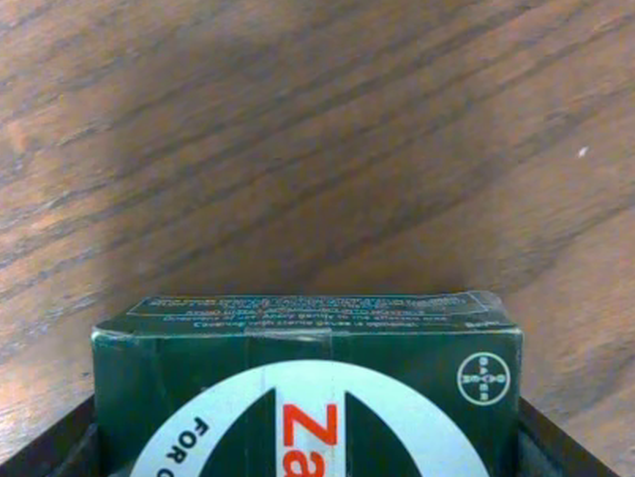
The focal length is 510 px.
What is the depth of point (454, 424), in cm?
7.3
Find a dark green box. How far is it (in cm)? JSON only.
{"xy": [296, 408], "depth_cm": 7.3}
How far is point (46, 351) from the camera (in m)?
0.099
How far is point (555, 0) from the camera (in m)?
0.093
